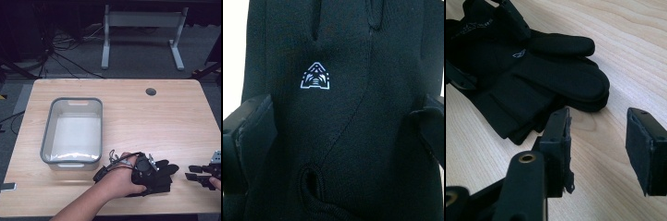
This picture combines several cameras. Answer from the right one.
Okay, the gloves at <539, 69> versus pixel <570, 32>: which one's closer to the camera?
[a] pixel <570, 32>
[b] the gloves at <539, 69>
[b]
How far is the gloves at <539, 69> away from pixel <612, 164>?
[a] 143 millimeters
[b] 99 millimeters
[b]
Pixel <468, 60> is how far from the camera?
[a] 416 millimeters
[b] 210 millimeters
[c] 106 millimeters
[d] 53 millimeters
[b]
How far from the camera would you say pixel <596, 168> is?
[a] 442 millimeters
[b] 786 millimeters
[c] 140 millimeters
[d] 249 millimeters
[c]
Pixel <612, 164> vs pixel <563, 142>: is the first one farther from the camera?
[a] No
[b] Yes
[b]
